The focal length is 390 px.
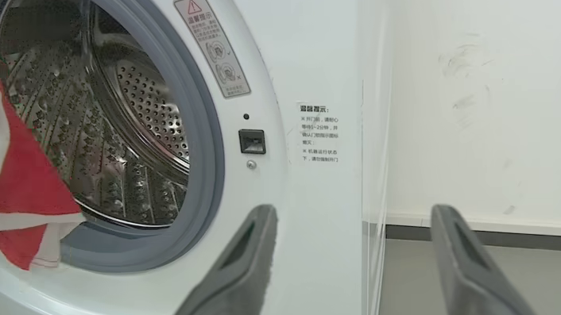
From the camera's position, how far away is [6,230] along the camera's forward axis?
0.31 meters

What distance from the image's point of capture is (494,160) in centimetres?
83.7

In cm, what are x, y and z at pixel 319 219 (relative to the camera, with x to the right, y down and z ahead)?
(3.4, 5.5, 34.3)

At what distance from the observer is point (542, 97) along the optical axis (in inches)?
29.84

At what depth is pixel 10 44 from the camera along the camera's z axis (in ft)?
1.91

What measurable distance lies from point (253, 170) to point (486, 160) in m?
0.69

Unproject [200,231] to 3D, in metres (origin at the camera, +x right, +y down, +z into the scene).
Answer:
(-0.081, 0.076, 0.414)

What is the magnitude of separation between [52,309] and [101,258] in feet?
0.39

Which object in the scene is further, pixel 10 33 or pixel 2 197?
pixel 10 33

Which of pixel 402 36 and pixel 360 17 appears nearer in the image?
pixel 360 17

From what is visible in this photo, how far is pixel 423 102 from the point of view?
853 mm

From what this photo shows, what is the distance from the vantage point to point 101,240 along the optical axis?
0.51 meters

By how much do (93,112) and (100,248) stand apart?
0.40 m

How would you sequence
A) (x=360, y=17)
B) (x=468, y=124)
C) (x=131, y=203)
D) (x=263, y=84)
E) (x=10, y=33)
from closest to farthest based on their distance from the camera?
1. (x=360, y=17)
2. (x=263, y=84)
3. (x=10, y=33)
4. (x=131, y=203)
5. (x=468, y=124)

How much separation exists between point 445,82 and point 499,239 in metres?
0.42

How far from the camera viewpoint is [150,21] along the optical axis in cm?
34.1

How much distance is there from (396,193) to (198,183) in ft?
2.22

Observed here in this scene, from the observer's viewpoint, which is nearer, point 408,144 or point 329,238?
point 329,238

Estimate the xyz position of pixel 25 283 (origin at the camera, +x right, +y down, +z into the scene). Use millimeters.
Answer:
(-322, 162, 534)

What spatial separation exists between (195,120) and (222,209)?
92 mm

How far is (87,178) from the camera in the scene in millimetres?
739

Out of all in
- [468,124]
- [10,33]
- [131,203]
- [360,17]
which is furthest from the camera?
[468,124]

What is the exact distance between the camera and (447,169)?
34.78 inches
